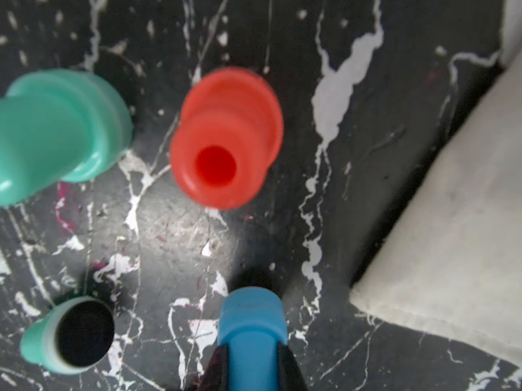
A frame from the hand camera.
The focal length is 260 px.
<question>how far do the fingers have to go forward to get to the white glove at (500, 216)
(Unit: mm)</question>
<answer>about 13 mm</answer>
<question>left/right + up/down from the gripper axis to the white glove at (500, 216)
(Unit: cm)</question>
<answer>8 cm to the right, then 5 cm up</answer>
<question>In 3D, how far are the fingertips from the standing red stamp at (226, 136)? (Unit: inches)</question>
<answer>about 3 in</answer>
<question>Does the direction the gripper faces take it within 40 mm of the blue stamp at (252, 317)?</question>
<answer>yes</answer>
